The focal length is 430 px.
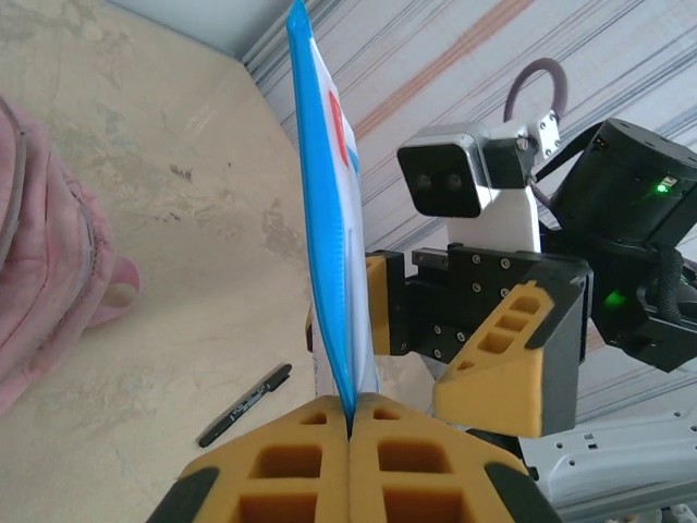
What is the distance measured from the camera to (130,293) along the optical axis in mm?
357

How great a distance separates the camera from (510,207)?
0.671ft

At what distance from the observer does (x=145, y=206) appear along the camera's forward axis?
1.399ft

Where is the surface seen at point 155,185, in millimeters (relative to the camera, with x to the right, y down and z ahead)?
(-202, -78, 452)

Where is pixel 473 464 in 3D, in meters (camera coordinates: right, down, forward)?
(0.019, 0.030, 0.062)

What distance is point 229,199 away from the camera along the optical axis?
0.545m

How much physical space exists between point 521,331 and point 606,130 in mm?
140

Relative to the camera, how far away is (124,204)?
1.334ft

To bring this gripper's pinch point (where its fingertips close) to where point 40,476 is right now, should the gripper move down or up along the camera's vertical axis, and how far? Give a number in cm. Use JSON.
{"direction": "down", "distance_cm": 9.4}

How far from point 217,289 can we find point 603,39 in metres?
0.659

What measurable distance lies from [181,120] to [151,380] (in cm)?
36.1

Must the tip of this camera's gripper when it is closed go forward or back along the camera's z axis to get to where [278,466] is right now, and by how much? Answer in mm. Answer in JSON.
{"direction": "back", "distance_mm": 21}

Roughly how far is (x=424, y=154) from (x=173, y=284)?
0.290 m

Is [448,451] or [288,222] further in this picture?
[288,222]

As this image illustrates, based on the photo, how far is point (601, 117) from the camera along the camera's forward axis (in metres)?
0.643

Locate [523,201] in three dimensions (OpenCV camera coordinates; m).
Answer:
(0.085, -0.027, 0.200)

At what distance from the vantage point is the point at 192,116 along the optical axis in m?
0.581

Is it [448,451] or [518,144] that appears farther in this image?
[518,144]

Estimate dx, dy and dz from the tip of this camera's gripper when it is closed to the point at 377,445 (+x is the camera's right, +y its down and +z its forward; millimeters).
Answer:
(5, -4, -24)

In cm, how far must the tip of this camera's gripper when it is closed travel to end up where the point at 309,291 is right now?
48.9

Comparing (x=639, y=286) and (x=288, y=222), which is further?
(x=288, y=222)

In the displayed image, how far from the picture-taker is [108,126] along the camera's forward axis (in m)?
0.444

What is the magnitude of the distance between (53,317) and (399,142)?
0.651 meters

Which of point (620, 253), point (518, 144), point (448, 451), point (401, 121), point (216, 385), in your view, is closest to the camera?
point (448, 451)

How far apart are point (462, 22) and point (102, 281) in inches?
27.19

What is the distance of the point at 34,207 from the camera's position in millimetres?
258

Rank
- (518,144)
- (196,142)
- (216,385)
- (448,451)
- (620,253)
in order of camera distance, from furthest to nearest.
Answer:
(196,142) > (216,385) > (620,253) > (518,144) > (448,451)
